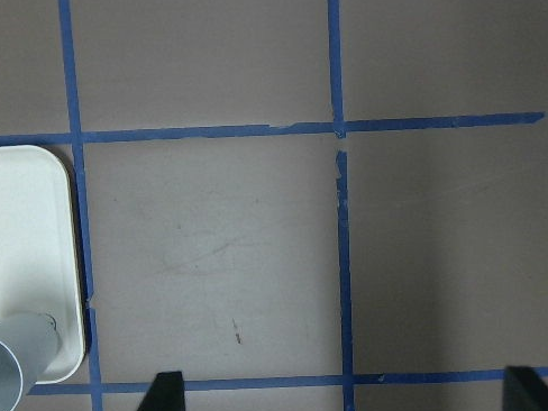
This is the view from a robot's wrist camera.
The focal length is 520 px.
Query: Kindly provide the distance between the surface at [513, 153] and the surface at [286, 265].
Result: About 0.232 meters.
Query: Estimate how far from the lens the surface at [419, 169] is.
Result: 0.470 meters from the camera.
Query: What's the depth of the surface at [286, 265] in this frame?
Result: Somewhere near 0.488 meters.
